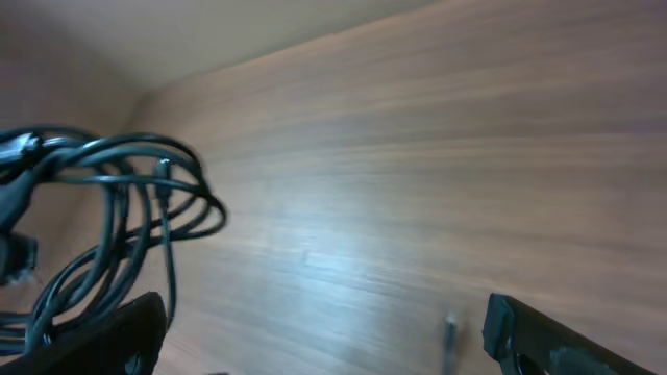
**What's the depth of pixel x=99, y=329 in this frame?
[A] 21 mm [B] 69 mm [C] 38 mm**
[B] 69 mm

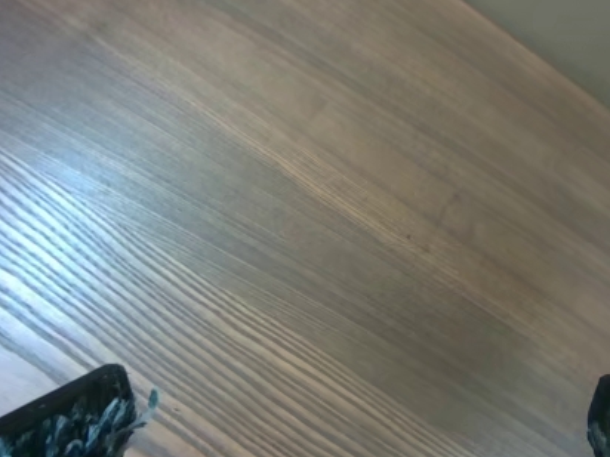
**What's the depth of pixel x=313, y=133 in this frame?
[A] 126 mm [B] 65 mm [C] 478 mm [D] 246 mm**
[C] 478 mm

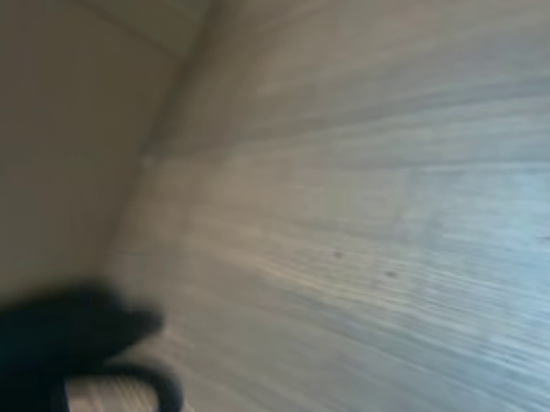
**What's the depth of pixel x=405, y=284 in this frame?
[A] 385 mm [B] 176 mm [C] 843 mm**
[A] 385 mm

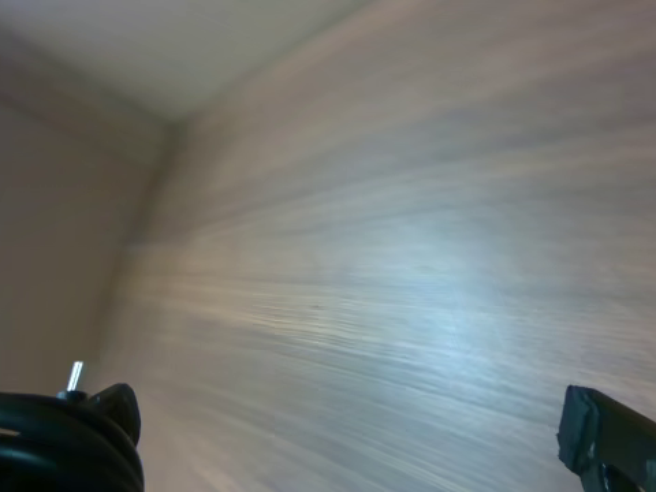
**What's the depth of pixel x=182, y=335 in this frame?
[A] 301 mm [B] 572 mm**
[B] 572 mm

